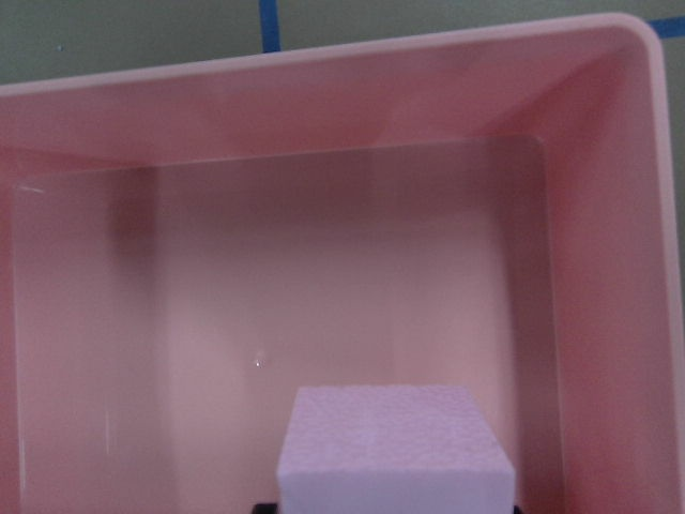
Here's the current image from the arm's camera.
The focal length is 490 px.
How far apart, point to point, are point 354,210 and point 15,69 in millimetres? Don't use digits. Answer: Two hundred twenty-eight millimetres.
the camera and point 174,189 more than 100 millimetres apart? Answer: Yep.
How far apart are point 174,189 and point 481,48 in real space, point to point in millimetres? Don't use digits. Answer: One hundred eighty-five millimetres.
